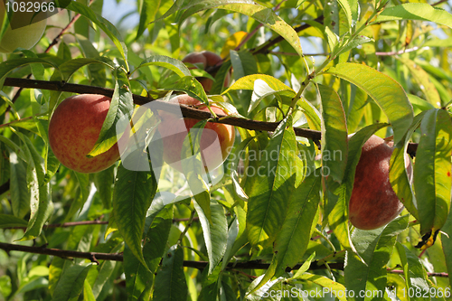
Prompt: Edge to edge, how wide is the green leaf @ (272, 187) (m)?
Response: 0.029 m

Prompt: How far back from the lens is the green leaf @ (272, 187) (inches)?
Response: 15.5 in

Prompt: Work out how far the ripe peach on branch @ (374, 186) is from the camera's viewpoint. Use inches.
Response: 17.7 in

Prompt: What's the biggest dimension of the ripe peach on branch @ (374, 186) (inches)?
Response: 3.1 in

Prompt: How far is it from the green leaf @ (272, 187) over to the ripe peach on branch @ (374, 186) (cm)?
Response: 10.7 cm

